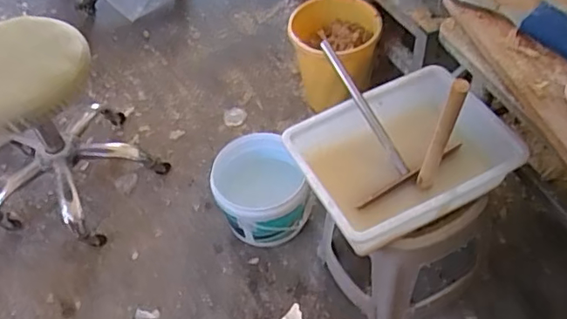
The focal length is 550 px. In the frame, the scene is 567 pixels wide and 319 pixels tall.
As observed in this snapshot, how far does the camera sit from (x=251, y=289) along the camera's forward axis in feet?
4.250

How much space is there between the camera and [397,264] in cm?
101.3

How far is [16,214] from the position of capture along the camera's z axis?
146.3 cm

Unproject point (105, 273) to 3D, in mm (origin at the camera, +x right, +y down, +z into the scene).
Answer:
(-438, 280, 1358)

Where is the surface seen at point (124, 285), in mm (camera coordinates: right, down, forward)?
(-383, 303, 1331)

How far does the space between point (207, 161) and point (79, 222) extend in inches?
14.53

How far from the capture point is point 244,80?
5.549 ft

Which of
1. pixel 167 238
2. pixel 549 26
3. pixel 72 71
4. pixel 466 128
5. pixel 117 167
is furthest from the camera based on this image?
pixel 117 167

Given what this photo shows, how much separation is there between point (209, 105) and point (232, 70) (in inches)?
5.54

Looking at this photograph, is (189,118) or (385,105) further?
(189,118)

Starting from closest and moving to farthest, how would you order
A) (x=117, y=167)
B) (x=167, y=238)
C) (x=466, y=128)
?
(x=466, y=128) → (x=167, y=238) → (x=117, y=167)

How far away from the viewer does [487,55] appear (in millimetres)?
889

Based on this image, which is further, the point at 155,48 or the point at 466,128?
the point at 155,48

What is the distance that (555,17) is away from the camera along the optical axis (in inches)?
35.30

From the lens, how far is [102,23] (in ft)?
6.646

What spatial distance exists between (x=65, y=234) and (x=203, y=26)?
34.29 inches

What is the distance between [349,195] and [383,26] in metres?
0.567

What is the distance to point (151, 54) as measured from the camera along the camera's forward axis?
1.876 metres

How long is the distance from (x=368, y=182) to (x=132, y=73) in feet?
3.578

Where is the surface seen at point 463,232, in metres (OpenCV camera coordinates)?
(0.324, 0.131, 0.996)

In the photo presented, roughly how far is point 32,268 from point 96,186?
0.265 metres

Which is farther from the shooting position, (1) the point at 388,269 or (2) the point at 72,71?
(2) the point at 72,71

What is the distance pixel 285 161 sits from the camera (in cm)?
130.9
